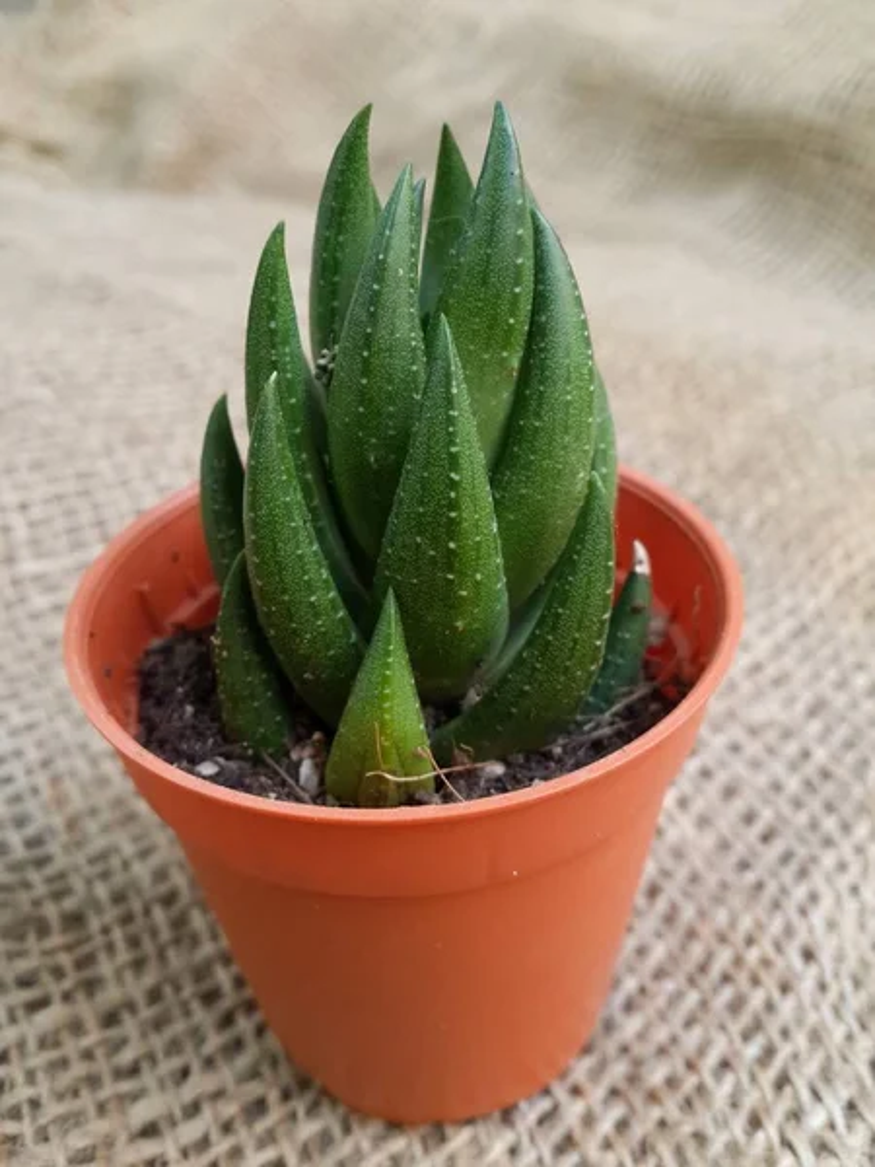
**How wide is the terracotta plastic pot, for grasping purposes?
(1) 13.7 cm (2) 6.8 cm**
2

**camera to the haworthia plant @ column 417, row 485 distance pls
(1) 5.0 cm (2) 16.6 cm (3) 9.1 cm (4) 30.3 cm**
2

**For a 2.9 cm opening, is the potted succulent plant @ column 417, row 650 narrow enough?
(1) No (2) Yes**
1

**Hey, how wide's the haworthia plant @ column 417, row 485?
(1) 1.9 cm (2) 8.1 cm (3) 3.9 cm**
3

